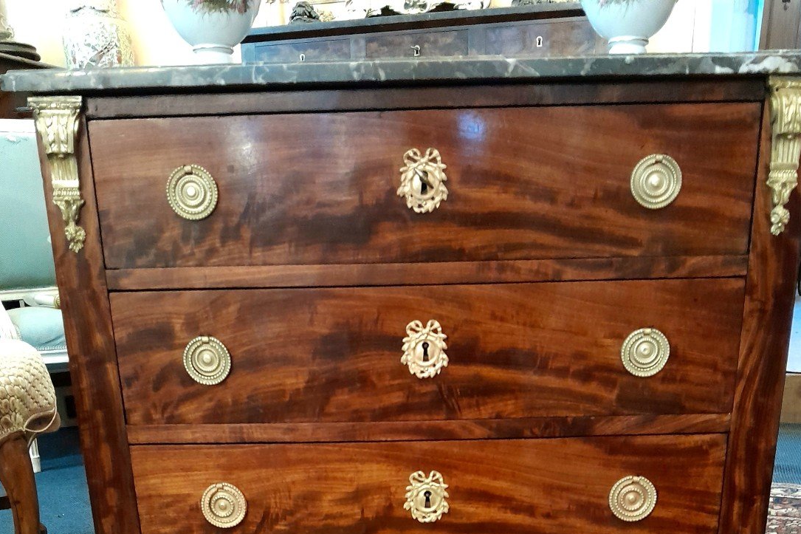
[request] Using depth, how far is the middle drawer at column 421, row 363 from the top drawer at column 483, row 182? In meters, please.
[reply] 0.22 meters
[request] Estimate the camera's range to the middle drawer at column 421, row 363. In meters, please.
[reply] 1.27 meters
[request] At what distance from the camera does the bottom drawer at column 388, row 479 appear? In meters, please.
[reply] 1.31 meters
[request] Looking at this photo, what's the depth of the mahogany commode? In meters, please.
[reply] 1.26 meters
